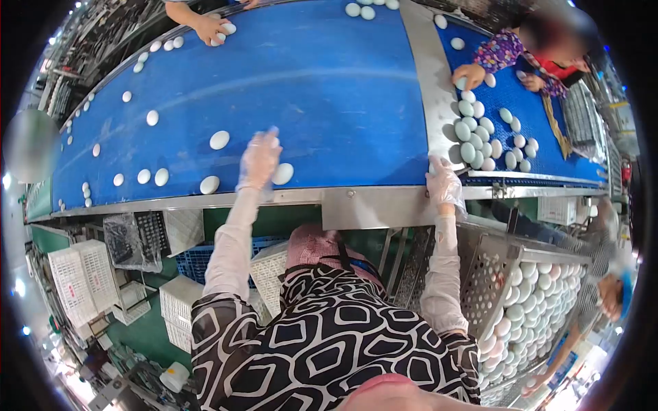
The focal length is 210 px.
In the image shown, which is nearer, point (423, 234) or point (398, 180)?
point (398, 180)

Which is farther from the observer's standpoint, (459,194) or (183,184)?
(183,184)

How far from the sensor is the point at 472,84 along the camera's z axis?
0.447 meters

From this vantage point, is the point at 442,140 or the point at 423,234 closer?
the point at 442,140

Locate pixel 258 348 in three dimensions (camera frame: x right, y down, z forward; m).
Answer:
(-0.069, 0.145, 0.176)

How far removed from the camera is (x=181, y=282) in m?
1.226

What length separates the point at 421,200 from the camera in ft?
1.640

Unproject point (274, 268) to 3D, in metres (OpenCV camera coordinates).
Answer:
(-0.259, 0.307, 1.037)

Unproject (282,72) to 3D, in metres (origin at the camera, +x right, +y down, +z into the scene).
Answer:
(-0.122, -0.400, 0.511)

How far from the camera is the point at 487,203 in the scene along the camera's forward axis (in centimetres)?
132.2

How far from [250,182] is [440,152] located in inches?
19.97

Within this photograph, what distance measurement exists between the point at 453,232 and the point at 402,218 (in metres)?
0.137

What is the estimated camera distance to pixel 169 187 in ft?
1.770

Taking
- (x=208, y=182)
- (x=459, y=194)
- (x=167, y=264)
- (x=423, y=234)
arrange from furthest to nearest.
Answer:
(x=167, y=264) > (x=423, y=234) > (x=208, y=182) > (x=459, y=194)

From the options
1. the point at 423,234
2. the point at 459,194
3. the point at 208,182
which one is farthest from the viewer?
the point at 423,234

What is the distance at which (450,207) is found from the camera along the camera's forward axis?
0.422m

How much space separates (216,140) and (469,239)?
0.705m

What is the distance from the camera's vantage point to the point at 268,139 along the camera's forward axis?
1.531 feet

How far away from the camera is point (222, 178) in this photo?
0.528m

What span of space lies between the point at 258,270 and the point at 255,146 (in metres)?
0.781

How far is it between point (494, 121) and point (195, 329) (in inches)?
37.60

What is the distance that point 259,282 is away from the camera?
1.059 meters

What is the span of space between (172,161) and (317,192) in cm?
48.8
